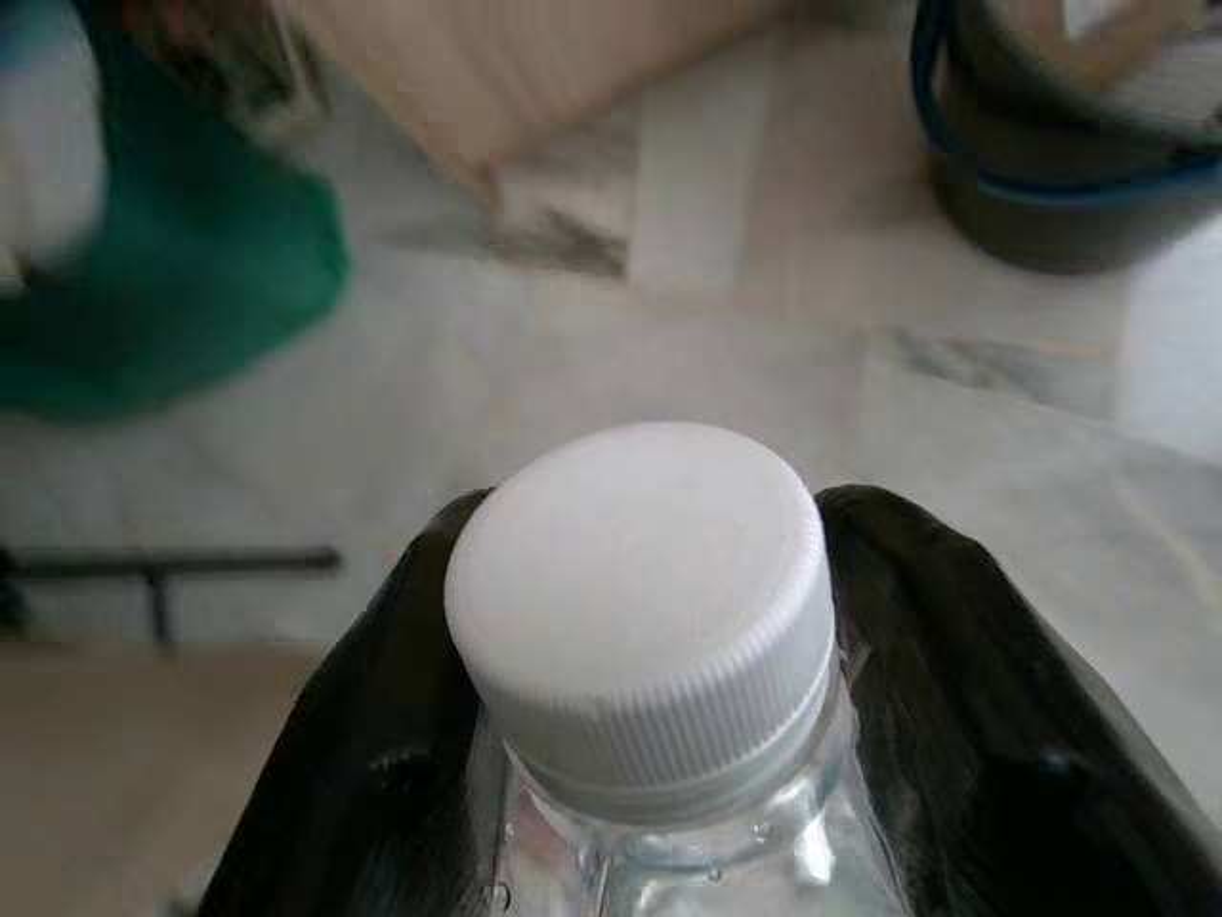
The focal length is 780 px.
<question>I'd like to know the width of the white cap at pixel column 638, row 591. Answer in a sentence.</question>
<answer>The width across the white cap at pixel column 638, row 591 works out to 0.031 metres.</answer>
